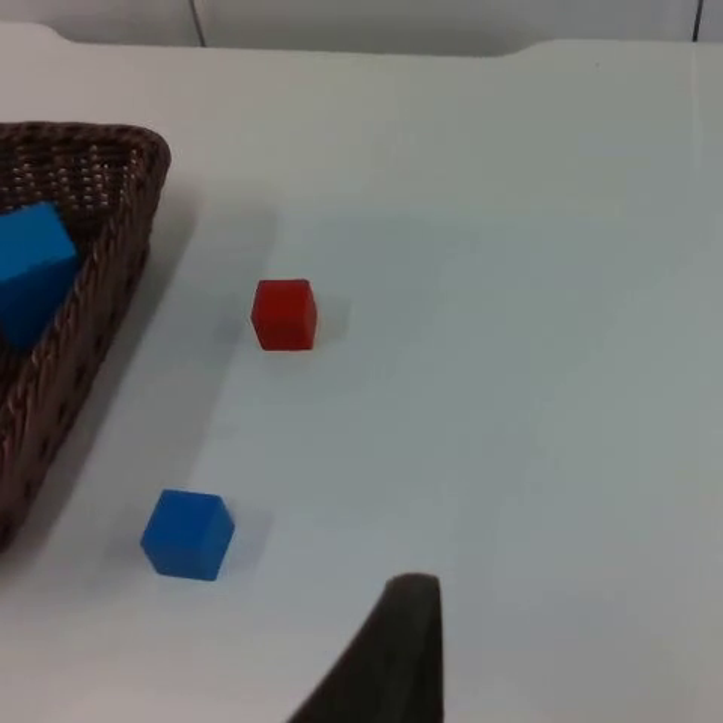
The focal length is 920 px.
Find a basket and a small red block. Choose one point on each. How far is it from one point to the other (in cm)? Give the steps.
Basket: at (94, 309), depth ≈ 46.3 cm
Small red block: at (282, 312), depth ≈ 50.3 cm
Difference in the image plane ≈ 8.5 cm
Depth difference = 50.3 - 46.3 = 4.0 cm
Total distance = sqrt(difference in the image plane^2 + depth difference^2) = sqrt(8.5^2 + 4.0^2) = 9.4 cm
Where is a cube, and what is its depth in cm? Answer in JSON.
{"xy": [27, 273], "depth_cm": 47.5}
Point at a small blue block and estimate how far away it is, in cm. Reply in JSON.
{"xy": [189, 535], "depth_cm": 41.4}
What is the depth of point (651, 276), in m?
0.56
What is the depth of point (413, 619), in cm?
10.1
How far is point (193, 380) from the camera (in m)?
0.51
